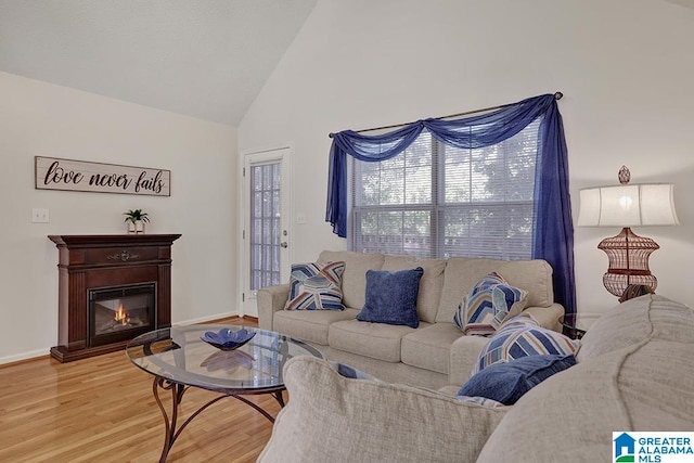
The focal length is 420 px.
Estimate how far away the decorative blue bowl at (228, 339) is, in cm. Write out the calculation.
Endpoints: (201, 338), (252, 338)
True size ≈ 28.1 cm
Apparent size = 252 - 201 = 51 px
Depth = focal length * true size / apparent size = 420 * 28.1 / 51 = 231.4 cm
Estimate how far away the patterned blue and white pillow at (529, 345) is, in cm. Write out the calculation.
Endpoints: (475, 365), (578, 344)
True size ≈ 34.3 cm
Apparent size = sqrt((578 - 475)^2 + (365 - 344)^2) = 105 px
Depth = focal length * true size / apparent size = 420 * 34.3 / 105 = 137.2 cm
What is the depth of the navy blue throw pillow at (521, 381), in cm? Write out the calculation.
Endpoints: (459, 390), (574, 365)
True size ≈ 27.1 cm
Apparent size = sqrt((574 - 459)^2 + (390 - 365)^2) = 118 px
Depth = focal length * true size / apparent size = 420 * 27.1 / 118 = 96.5 cm
